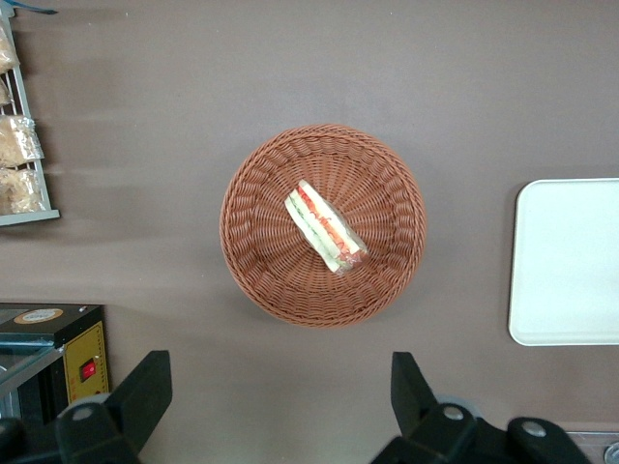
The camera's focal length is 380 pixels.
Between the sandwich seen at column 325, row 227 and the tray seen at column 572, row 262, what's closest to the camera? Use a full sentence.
Comparing how far the sandwich seen at column 325, row 227 and the tray seen at column 572, row 262 are from the camera, the nearer is the sandwich.
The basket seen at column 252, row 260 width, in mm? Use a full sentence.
The physical width of the basket seen at column 252, row 260 comes out to 292 millimeters.
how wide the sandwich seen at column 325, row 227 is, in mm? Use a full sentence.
The estimated width of the sandwich seen at column 325, row 227 is 54 millimeters.
